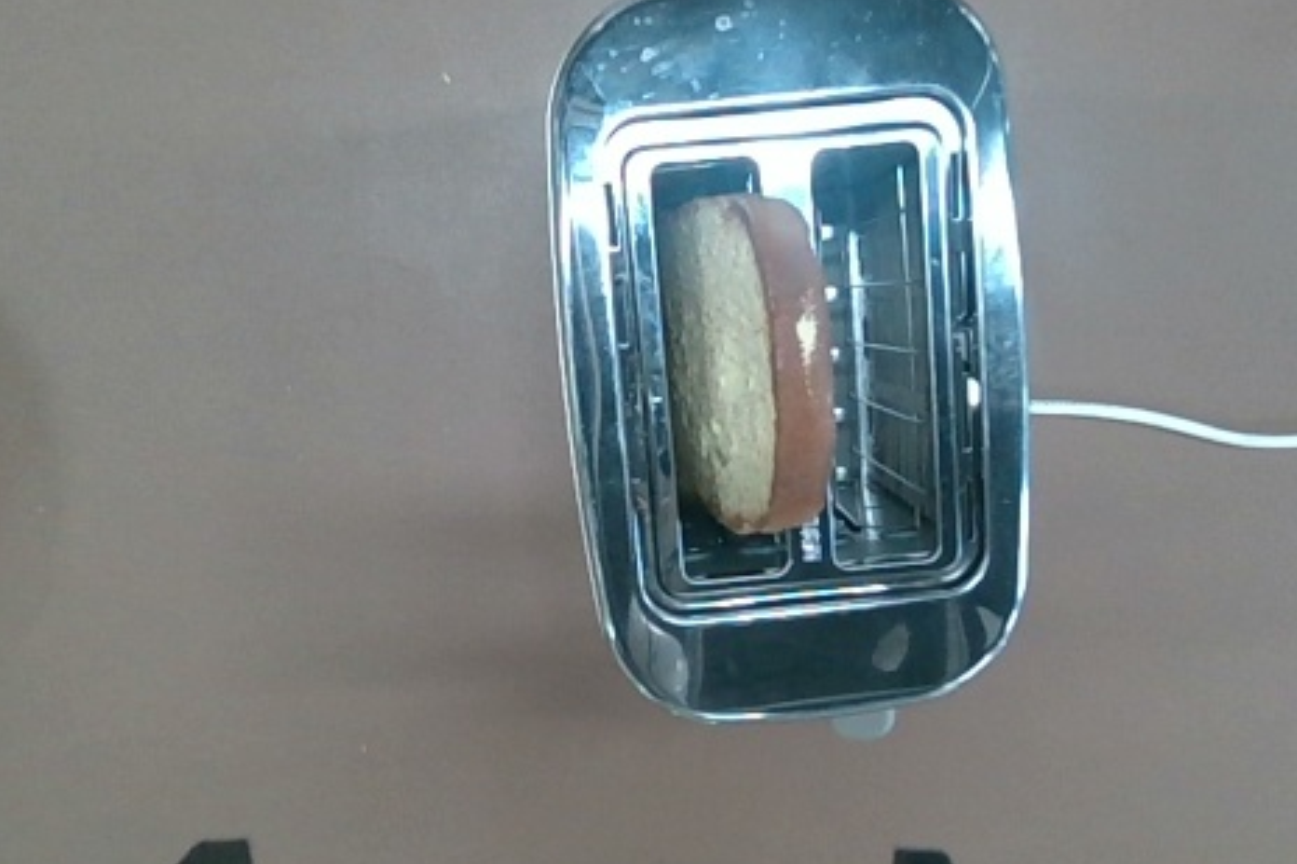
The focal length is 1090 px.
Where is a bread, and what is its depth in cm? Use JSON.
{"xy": [750, 376], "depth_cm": 32.5}
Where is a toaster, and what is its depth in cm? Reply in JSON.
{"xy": [837, 96], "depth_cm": 34.6}
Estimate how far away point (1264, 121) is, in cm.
53.0
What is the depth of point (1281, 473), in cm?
55.8
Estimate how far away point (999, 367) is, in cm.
36.4
